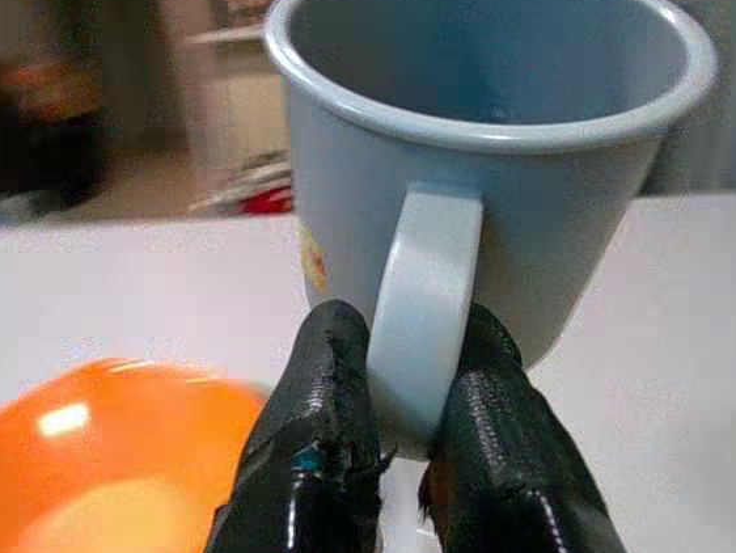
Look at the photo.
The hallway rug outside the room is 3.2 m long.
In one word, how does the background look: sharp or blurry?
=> Blurry
Does the gap between the lens and the spot at pixel (349, 173) exceed 5 cm? True or false?
=> true
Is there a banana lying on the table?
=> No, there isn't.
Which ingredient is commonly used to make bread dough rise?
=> Yeast
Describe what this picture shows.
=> Two black gripper fingers hold a pale blue-grey mug by its handle above a white table, with a shiny orange object at the lower left.
what is distance between the light blue mug at (486, 156) and the spot at pixel (575, 178)
Give it in cm.
=> ~1.6 cm
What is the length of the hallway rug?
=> The hallway rug is 3.2 m long.
